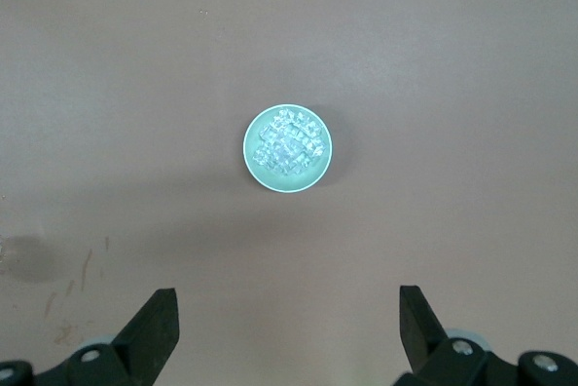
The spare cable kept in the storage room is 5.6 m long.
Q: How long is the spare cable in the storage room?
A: 5.6 m long
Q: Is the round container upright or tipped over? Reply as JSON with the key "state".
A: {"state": "upright"}
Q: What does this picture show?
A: A small, pale blue-green bowl of clear, ice-like pieces sits on a plain greyish surface, with dark gripper fingers at the bottom edge.
Q: Determine the displacement, expressed in the gripper frame, that brings the fingertips to the ice seen at x=284, y=147. A rough figure will do.
A: 0.03 metres to the left, 0.02 metres up and 0.44 metres forward
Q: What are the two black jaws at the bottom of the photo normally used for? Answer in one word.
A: Gripping
